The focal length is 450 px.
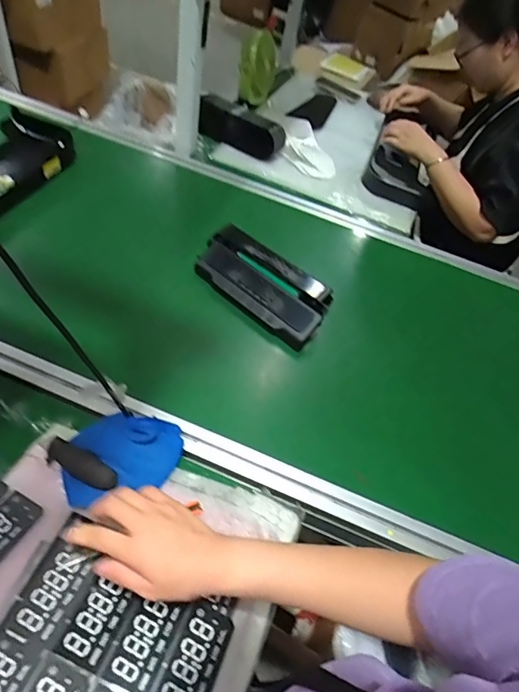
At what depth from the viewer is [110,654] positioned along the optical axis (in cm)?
43.4

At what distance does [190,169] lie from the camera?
1016 mm

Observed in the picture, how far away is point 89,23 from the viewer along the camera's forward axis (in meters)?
1.970

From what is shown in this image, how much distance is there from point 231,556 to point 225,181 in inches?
33.01

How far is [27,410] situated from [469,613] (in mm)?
545

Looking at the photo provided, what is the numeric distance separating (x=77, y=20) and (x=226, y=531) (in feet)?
7.384

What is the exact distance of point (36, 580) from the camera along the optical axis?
46.3cm

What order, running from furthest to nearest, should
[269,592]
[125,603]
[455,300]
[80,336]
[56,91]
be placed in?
[56,91]
[455,300]
[80,336]
[125,603]
[269,592]

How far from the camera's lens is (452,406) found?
4.501ft

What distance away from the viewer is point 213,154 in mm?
1098

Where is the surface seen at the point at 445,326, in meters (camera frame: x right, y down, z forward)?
(0.485, -0.050, 1.176)

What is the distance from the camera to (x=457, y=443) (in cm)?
144.5

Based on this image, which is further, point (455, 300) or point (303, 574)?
point (455, 300)

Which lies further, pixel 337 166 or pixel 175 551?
pixel 337 166

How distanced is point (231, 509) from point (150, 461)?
0.114m

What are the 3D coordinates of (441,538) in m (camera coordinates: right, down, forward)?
(0.230, 0.244, 0.573)

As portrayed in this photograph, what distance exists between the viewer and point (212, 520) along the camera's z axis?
0.533 meters

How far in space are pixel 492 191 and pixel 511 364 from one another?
439 millimetres

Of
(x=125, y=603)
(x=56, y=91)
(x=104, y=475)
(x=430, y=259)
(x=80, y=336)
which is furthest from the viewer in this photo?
(x=56, y=91)

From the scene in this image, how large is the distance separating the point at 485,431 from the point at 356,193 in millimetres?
820

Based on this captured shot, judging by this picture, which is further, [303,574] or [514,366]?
[514,366]

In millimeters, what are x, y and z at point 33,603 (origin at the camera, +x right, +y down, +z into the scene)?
(-224, 256, 449)

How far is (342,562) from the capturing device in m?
0.411
